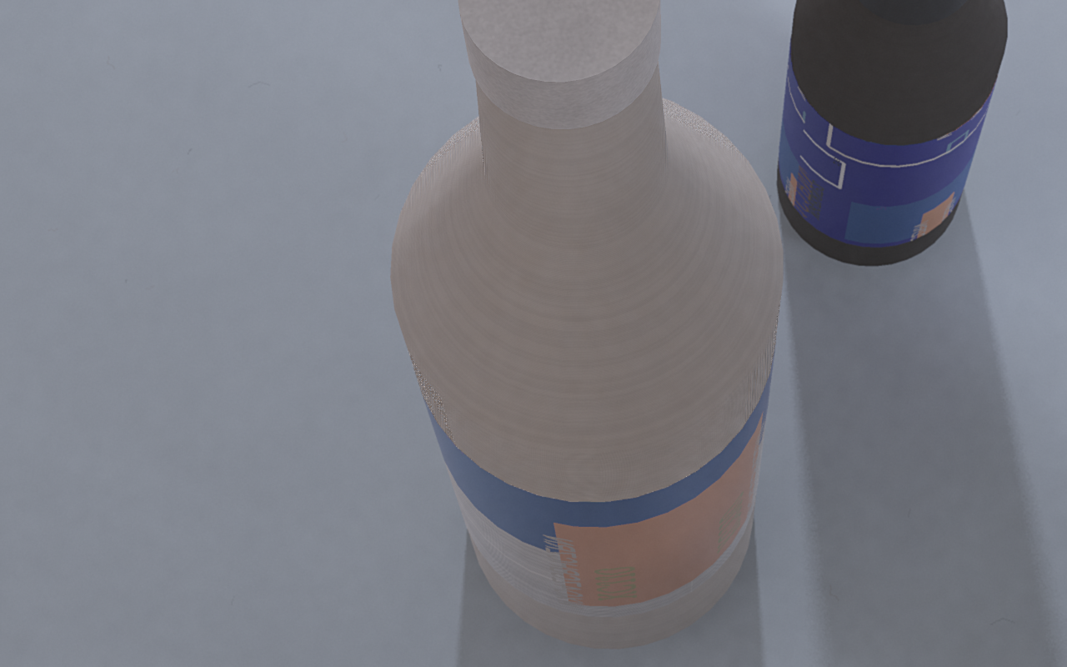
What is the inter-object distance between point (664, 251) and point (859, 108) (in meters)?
0.161

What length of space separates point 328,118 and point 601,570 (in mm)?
194

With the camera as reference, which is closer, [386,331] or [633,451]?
[633,451]

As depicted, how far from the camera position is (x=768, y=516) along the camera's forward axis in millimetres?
631

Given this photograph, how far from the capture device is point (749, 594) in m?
0.625

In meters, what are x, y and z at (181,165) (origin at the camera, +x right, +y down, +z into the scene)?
(-0.100, -0.048, 0.674)

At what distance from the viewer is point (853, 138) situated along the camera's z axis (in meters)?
0.576

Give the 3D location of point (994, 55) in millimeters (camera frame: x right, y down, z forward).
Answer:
(109, -66, 560)

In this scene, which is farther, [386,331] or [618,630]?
[386,331]

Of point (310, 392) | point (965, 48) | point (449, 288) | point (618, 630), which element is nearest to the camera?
point (449, 288)

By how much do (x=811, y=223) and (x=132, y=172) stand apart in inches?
7.58

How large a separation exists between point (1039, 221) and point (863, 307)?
0.180ft

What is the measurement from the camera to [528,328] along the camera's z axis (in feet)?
1.390

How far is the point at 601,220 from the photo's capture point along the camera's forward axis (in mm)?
397

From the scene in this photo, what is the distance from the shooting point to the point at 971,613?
0.620 m

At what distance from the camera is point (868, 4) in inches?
21.10

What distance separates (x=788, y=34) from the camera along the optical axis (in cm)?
67.7
